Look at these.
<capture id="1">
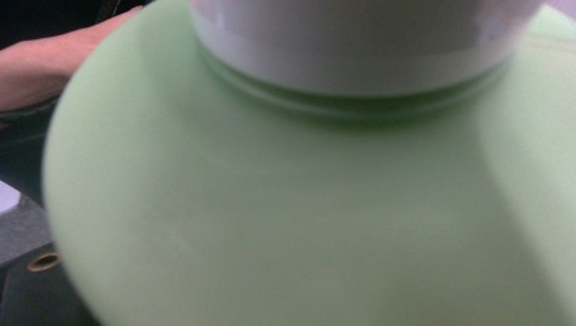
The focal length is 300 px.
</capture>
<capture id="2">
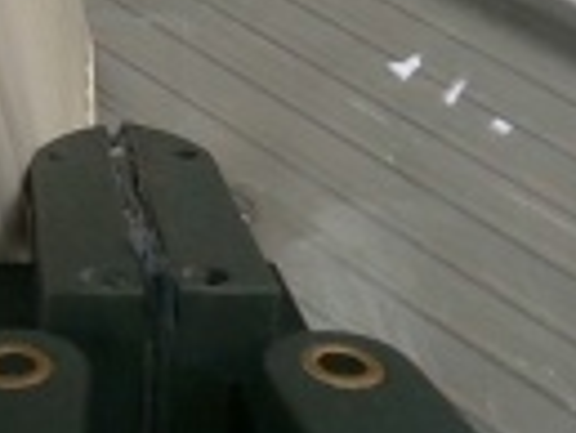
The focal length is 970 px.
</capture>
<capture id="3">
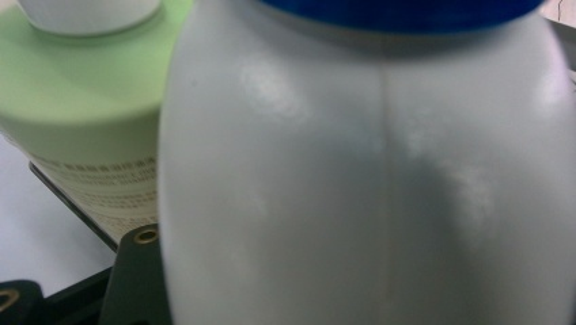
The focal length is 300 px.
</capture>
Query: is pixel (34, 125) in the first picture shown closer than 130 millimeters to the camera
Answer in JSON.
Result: {"result": false}
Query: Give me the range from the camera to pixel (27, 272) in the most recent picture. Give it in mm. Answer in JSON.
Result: {"result_mm": 219}
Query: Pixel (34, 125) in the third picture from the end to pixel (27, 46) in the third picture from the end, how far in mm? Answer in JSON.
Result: {"result_mm": 76}
